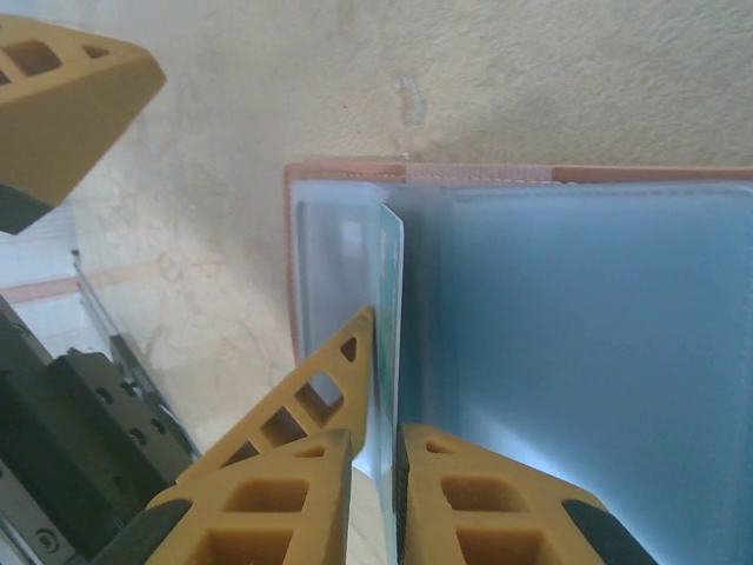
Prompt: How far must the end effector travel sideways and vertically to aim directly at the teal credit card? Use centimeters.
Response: Right 0.3 cm, up 1.2 cm.

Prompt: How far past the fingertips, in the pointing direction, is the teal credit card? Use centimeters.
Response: Approximately 3.4 cm.

